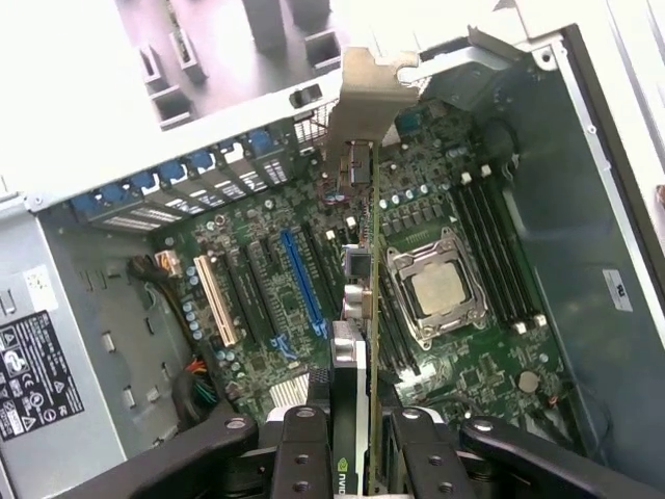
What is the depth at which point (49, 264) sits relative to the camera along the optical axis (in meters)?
0.239

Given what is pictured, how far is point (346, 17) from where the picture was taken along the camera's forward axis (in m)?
0.412

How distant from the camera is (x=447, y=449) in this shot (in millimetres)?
87

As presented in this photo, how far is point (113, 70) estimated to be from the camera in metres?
0.407

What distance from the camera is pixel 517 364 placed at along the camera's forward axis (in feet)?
1.275

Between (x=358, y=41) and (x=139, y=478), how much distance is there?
0.429 metres

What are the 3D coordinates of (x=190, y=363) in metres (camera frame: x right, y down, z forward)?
(-0.121, 0.094, 0.350)

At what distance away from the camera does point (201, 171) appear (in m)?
0.276

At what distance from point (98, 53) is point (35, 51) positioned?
0.062m

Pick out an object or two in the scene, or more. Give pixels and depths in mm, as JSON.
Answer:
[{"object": "gpu", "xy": [355, 301], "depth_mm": 147}, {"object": "processor socket", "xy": [435, 286], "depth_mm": 381}]

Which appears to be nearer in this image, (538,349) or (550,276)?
(550,276)

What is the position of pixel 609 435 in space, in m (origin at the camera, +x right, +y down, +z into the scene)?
(0.246, 0.160, 0.358)

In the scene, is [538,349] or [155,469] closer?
[155,469]

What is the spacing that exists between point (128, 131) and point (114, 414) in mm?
286

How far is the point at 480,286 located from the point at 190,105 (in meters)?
0.328

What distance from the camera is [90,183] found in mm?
235

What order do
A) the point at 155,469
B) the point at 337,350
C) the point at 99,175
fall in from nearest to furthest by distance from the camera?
1. the point at 155,469
2. the point at 337,350
3. the point at 99,175

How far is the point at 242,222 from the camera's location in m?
0.388
